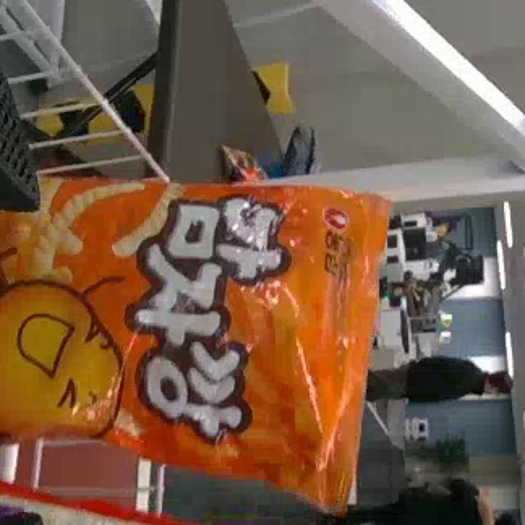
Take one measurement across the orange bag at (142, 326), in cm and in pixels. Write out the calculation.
Real span ≈ 12.9 cm
Endpoints: (127, 448), (161, 181)
Span in pixels = √((161 - 127)² + (448 - 181)²) = 269 px
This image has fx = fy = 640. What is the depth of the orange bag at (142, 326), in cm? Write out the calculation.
Depth = focal length · real span / span in pixels = 640 · 12.9 / 269 = 30.7 cm
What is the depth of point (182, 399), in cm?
29.1
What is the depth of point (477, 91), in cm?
27.5
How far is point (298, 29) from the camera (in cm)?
180.7
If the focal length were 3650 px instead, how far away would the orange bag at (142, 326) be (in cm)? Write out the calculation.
Depth = focal length · real span / span in pixels = 3650 · 12.9 / 269 = 175.0 cm
